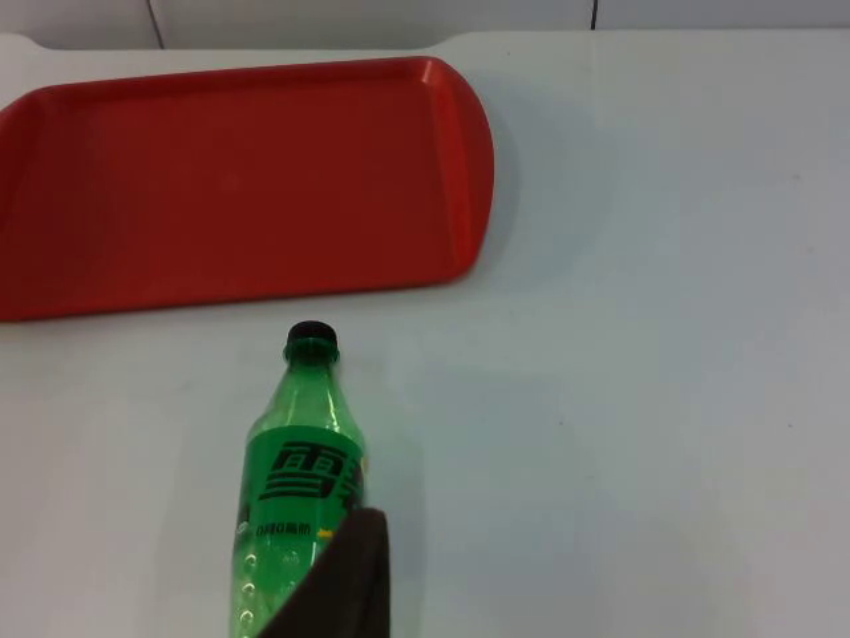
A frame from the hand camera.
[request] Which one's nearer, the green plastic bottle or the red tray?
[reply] Should be the green plastic bottle.
